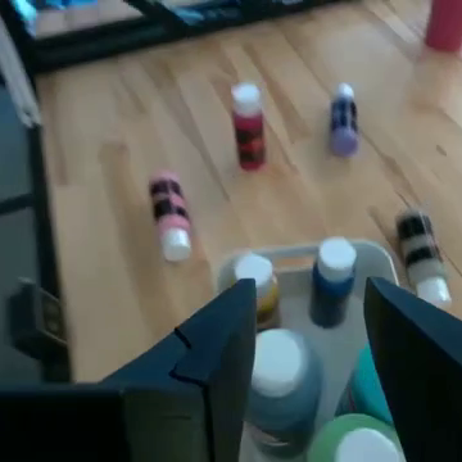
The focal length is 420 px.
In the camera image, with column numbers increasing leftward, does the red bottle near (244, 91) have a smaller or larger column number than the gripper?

Larger

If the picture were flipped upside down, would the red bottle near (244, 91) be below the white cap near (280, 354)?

Yes

